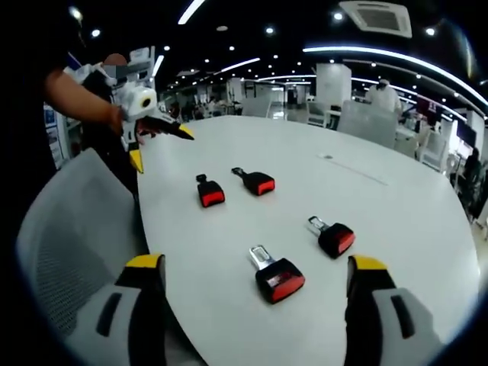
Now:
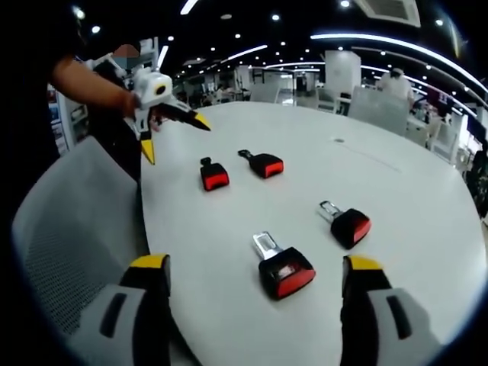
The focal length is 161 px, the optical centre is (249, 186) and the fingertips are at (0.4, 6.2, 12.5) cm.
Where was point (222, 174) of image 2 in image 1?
[218, 192]
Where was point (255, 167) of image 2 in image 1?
[248, 185]
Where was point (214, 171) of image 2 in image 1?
[211, 189]
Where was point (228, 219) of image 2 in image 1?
[225, 234]
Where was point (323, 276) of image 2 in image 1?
[313, 282]
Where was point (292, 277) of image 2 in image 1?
[285, 283]
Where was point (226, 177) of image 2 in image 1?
[221, 194]
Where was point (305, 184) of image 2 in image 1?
[295, 201]
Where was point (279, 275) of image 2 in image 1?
[274, 282]
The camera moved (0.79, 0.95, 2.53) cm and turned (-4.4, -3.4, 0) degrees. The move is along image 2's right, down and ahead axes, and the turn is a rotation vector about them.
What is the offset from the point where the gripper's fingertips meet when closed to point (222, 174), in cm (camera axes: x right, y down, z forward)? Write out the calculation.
Same point in image 1: (218, 192)
Lens distortion: small
Corrected for the turn = (218, 192) rotated by (4.4, 3.4, 0) degrees = (228, 180)
Parallax in x = 228 - 222 = 6 px, too small to triangulate
Depth by eye ≈ 30.1 cm
Right of the camera = (x - centre x) × depth / focal length = (222 - 249) × 30.1 / 161 = -5.0 cm
Down from the camera = (y - centre y) × depth / focal length = (174 - 186) × 30.1 / 161 = -2.2 cm
From the fingertips = (right, down, depth) - fingertips = (-5.0, -2.2, 30.1) - (0.4, 6.2, 12.5) = (-5.4, -8.4, 17.6) cm
Between the fingers? no
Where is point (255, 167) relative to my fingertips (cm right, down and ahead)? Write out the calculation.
Same point in image 1: (248, 185)
Lens distortion: small
Corrected for the turn = (248, 185) rotated by (4.4, 3.4, 0) degrees = (258, 173)
Parallax in y = 173 - 167 = 6 px, too small to triangulate
Depth by eye ≈ 34.3 cm
Right of the camera ≈ 1.2 cm
Down from the camera ≈ -4.2 cm
From the fingertips = (right, down, depth) - fingertips = (1.2, -4.2, 34.3) - (0.4, 6.2, 12.5) = (0.8, -10.4, 21.8) cm
Between the fingers? no
